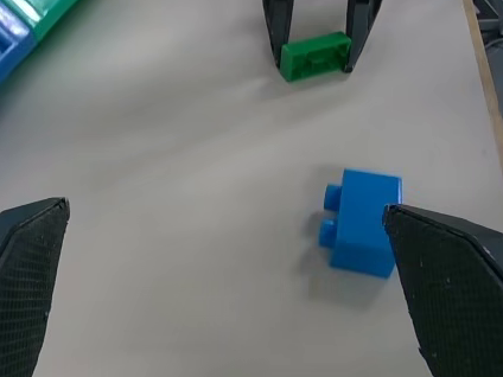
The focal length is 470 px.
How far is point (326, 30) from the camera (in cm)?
24.9
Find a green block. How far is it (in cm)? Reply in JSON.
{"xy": [322, 55], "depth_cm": 22.0}
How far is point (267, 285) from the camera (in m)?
0.15
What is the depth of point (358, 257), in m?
0.15
